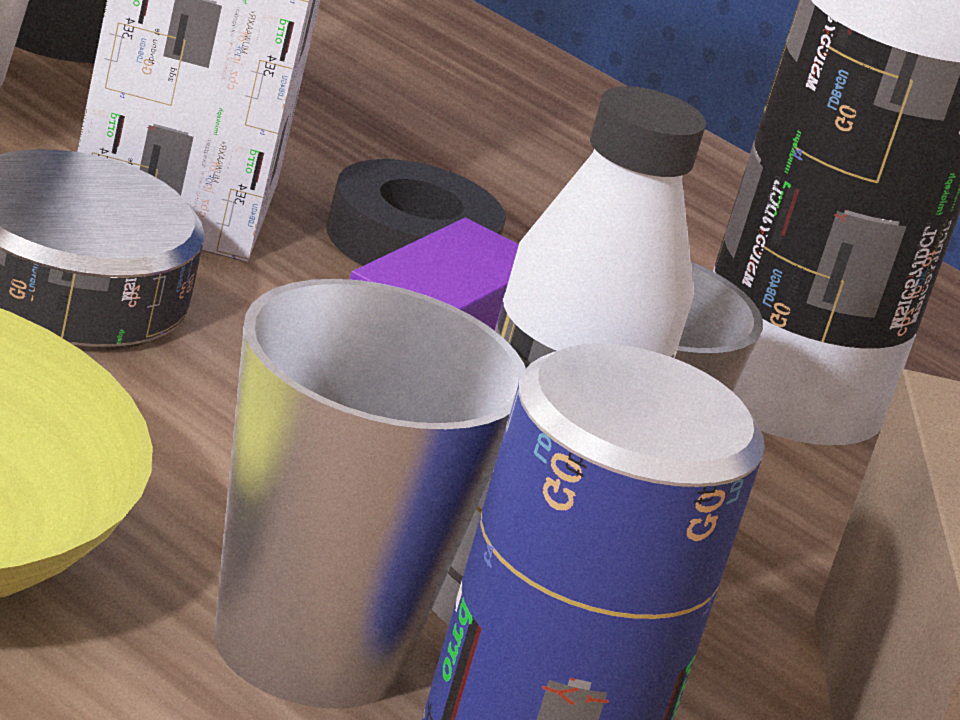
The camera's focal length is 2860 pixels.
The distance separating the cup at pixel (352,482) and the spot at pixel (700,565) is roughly 9.5 centimetres.
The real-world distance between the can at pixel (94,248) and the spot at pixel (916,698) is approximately 31.7 centimetres.
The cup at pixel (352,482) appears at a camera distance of 75.5 centimetres.
